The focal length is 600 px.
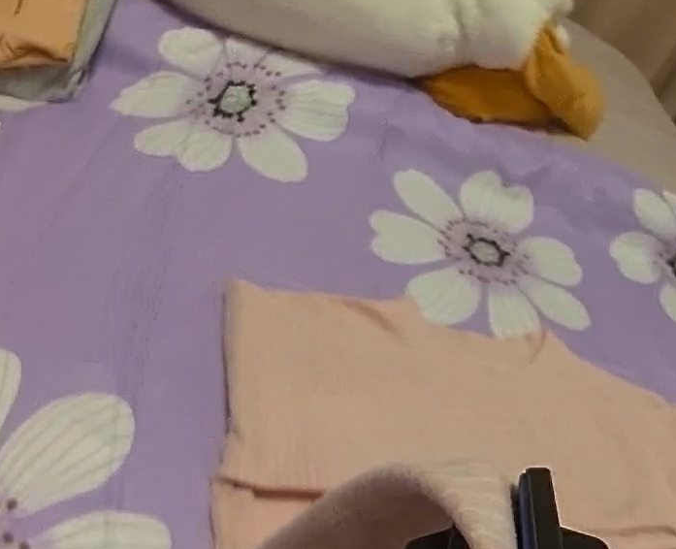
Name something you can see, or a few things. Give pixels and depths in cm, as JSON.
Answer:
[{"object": "pale pink knit garment", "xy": [434, 404], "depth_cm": 38.2}]

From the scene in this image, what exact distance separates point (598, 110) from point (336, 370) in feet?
1.873

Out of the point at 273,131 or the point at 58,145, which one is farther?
the point at 273,131

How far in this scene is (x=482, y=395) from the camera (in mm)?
402

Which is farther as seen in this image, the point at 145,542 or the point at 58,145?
the point at 58,145

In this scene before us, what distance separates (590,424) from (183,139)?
0.424 m

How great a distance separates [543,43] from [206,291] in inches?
16.51

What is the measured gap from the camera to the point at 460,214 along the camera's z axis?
23.43 inches

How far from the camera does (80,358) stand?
1.074 ft

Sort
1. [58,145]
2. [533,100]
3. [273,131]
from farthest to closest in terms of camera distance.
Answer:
[533,100] > [273,131] > [58,145]

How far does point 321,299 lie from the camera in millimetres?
425

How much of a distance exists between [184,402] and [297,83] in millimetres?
382

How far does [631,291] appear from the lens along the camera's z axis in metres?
0.603

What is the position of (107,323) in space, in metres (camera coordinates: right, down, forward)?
(-0.145, 0.026, 0.353)

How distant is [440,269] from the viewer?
515mm

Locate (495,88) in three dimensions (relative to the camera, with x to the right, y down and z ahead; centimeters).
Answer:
(16.7, -21.2, 63.7)

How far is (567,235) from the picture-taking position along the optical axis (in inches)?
25.11

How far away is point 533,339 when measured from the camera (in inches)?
18.36
